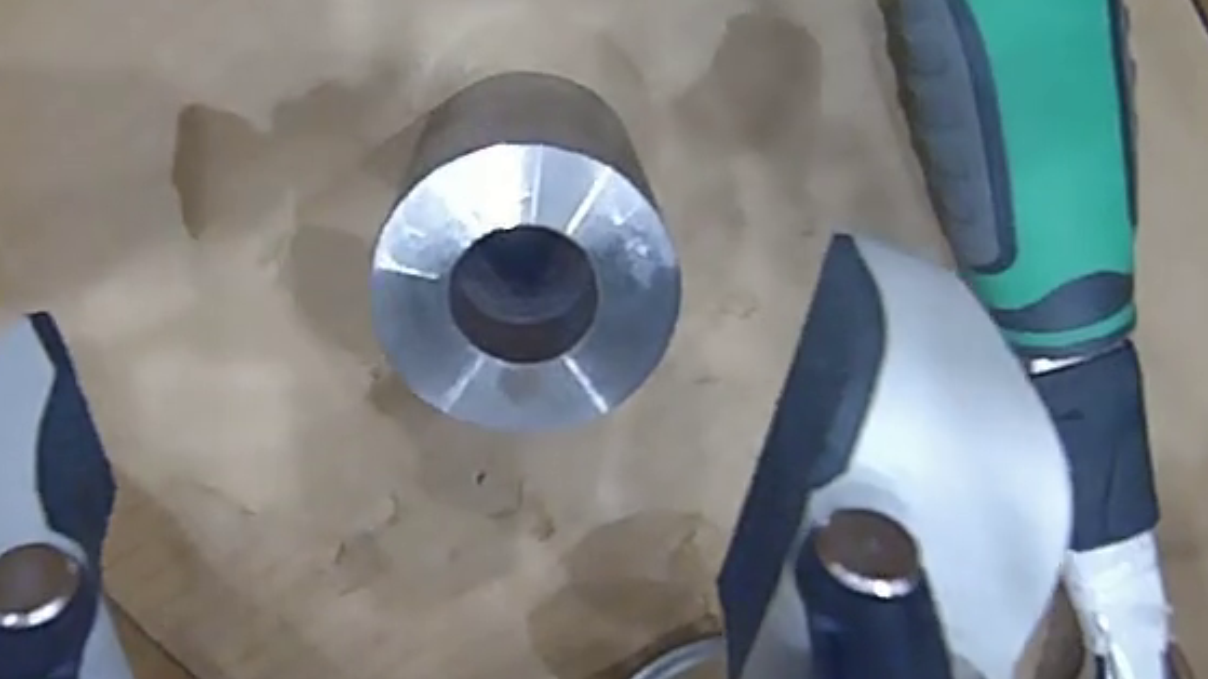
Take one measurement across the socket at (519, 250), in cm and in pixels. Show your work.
Real size ≈ 3.7 cm
Opposite edges: (373, 259), (673, 242)
Apparent size = √((673 − 373)² + (259 − 242)²) = 300 px
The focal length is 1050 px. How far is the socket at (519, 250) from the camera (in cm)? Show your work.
Depth = focal length × real size / apparent size = 1050 × 3.7 / 300 = 12.9 cm
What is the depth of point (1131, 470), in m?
0.166
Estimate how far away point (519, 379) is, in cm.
13.3
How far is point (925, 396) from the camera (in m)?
0.094
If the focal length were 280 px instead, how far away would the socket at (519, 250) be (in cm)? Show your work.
Depth = focal length × real size / apparent size = 280 × 3.7 / 300 = 3.5 cm
